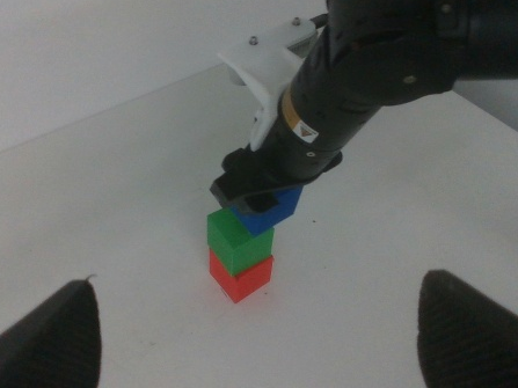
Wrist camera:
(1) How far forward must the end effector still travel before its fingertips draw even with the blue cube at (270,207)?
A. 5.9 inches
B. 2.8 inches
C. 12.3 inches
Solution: C
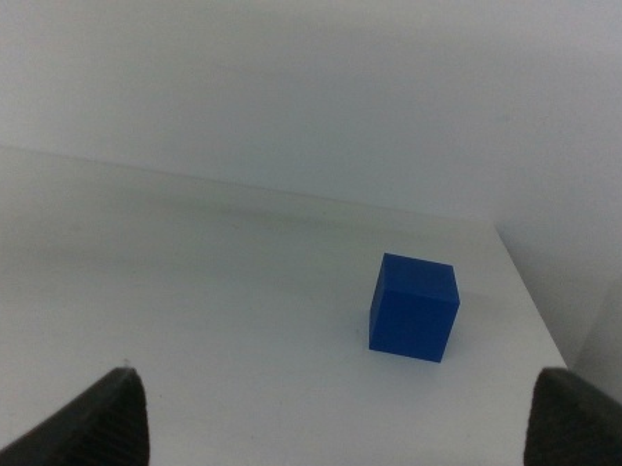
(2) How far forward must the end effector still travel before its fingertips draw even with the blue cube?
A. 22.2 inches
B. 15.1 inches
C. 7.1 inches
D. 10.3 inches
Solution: D
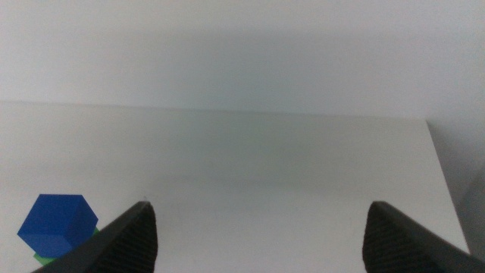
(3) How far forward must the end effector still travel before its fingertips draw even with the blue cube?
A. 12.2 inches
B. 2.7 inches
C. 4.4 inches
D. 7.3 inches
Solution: D
